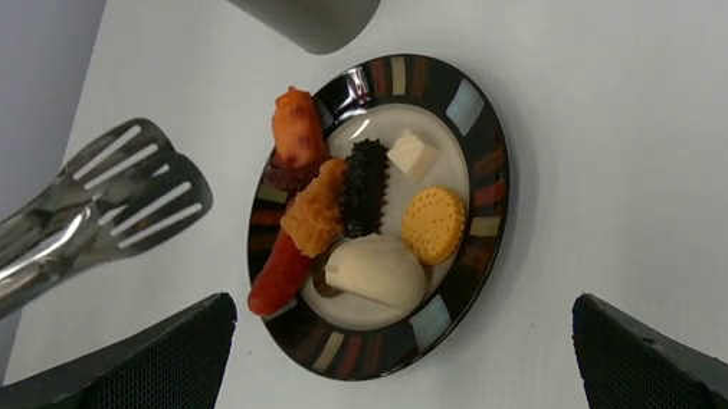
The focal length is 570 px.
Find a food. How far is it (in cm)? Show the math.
Position in the image: (433, 218)
Opposite edges: (433, 186), (433, 264)
Span in pixels = 264 − 186 = 78 px
Physical span ≈ 4.9 cm
Distance = focal length × physical span / span in pixels = 570 × 4.9 / 78 = 35.8 cm
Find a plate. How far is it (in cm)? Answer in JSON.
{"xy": [344, 337], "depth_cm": 37.1}
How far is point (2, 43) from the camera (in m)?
0.76
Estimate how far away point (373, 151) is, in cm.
39.1
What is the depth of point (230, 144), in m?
0.53
